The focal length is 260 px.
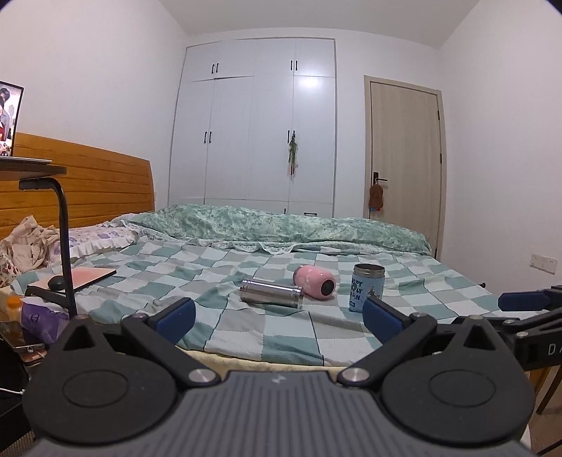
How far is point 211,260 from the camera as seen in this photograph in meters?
1.051

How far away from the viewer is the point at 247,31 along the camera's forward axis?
91.74 inches

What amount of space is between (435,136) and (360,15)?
5.035 ft

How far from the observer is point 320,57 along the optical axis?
230.3cm

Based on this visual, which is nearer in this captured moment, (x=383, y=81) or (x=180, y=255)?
(x=180, y=255)

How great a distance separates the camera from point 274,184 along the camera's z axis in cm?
248.7

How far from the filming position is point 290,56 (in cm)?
232.8

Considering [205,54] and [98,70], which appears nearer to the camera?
[98,70]

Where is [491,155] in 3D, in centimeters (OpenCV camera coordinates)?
(172.6, -64.8, 155.7)

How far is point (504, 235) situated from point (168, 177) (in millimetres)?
3143

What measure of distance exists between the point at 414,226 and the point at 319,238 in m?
1.571

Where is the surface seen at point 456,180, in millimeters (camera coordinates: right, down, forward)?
(1764, -537, 2166)

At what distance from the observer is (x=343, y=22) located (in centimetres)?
213.0

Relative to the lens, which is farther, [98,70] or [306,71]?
[306,71]

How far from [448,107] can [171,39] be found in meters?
3.073

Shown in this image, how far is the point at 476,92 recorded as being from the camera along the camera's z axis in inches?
63.18

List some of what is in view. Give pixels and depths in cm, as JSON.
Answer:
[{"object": "pink cup", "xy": [314, 282], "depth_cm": 69.2}, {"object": "steel cup", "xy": [271, 293], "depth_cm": 61.8}, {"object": "blue cartoon cup", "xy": [366, 288], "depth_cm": 57.7}]

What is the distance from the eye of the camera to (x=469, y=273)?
189.5 cm
